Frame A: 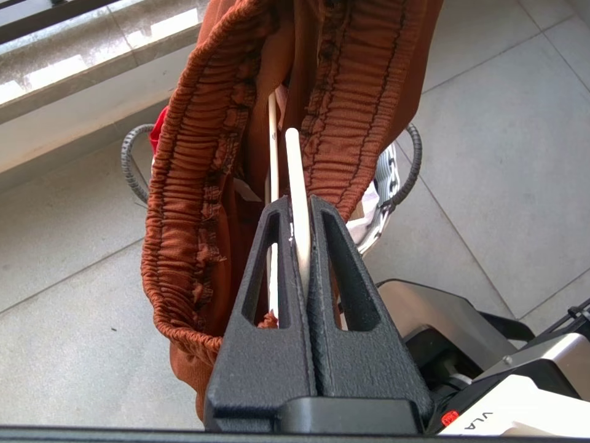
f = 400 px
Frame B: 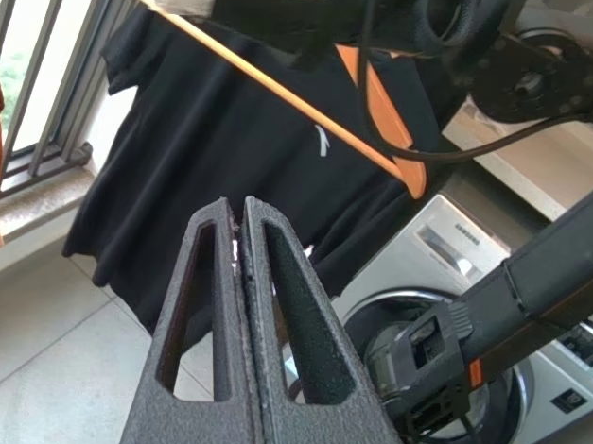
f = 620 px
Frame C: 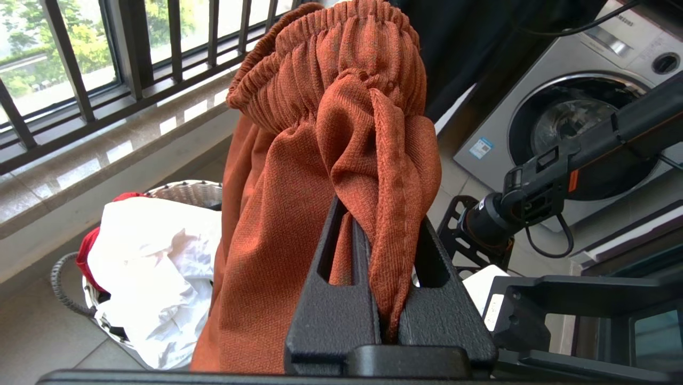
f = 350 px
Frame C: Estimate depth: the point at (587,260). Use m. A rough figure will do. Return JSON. {"estimate_m": 1.17}
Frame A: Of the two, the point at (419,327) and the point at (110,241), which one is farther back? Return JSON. {"estimate": "point at (110,241)"}
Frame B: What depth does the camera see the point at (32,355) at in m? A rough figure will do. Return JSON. {"estimate_m": 1.46}
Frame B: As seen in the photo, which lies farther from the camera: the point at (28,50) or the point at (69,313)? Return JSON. {"estimate": "point at (69,313)"}
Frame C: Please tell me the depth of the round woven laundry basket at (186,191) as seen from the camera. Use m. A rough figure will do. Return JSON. {"estimate_m": 0.76}
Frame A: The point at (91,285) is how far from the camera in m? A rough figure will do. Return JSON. {"estimate_m": 0.82}
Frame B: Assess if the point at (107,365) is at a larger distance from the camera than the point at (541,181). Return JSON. {"estimate": true}
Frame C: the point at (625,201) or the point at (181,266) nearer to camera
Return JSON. {"estimate": "point at (181,266)"}
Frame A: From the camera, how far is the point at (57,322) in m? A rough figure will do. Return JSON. {"estimate_m": 0.79}
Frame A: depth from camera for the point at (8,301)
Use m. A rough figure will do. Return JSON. {"estimate_m": 0.79}
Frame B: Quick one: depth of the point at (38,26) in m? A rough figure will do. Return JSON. {"estimate_m": 1.30}
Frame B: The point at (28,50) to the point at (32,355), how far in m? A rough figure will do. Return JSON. {"estimate_m": 0.75}
